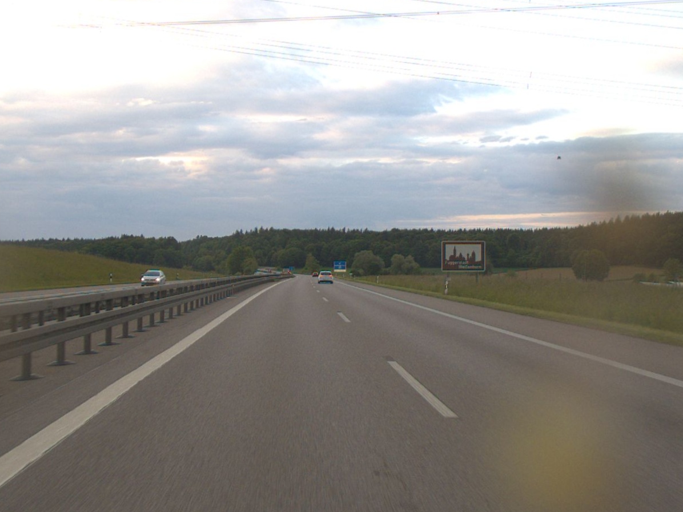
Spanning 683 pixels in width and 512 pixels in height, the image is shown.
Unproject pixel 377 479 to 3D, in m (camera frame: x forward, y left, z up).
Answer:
(6.80, -0.26, -1.57)

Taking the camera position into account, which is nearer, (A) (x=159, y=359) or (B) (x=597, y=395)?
(B) (x=597, y=395)

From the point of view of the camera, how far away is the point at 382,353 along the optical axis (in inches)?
673

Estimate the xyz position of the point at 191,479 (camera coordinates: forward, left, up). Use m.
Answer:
(6.70, 1.10, -1.56)

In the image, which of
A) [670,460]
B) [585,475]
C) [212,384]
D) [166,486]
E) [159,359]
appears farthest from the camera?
[159,359]

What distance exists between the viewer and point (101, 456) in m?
7.42

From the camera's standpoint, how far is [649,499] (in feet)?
20.9

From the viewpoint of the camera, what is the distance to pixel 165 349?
17.3m

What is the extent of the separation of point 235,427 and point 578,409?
399 centimetres

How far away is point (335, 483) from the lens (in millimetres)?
6676

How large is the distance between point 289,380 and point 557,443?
5.14 meters

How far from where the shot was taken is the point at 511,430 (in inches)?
353

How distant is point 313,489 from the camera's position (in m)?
6.43

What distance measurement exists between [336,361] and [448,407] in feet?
17.0

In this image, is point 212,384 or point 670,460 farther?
point 212,384

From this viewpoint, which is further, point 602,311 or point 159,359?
point 602,311

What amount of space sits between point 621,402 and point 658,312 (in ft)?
59.0

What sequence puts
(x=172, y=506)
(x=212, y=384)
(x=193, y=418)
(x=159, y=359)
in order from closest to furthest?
(x=172, y=506)
(x=193, y=418)
(x=212, y=384)
(x=159, y=359)

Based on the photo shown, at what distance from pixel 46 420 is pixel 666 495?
591 centimetres

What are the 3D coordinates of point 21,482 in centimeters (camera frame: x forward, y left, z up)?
(651, 228, -154)

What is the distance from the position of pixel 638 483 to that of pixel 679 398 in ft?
17.3

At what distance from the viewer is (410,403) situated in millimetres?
10647

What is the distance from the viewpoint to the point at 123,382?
1226cm
